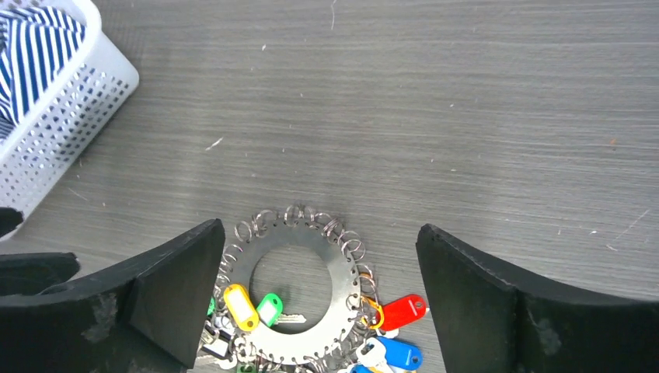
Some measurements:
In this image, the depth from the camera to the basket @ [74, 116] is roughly 35.5cm.
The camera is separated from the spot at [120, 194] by 39.8cm.
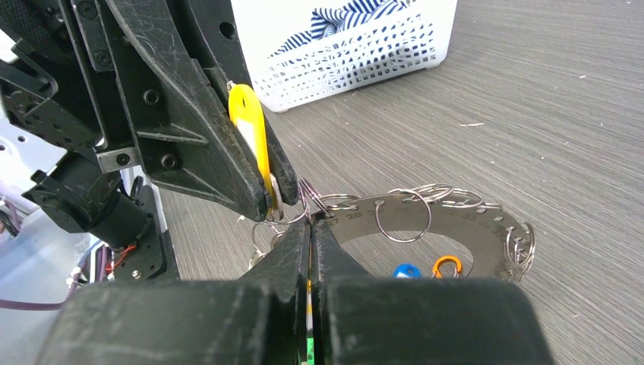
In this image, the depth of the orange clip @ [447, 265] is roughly 27.7cm.
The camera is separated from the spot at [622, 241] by 23.9cm.
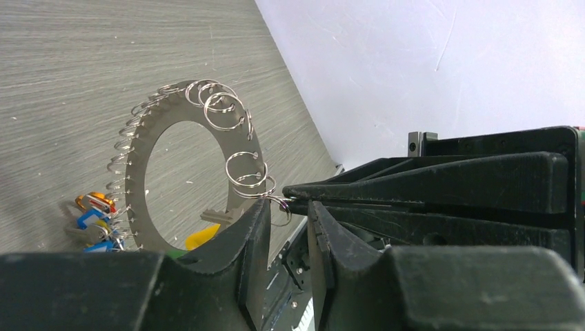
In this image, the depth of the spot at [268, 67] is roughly 66.8cm.
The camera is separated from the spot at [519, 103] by 62.1cm.
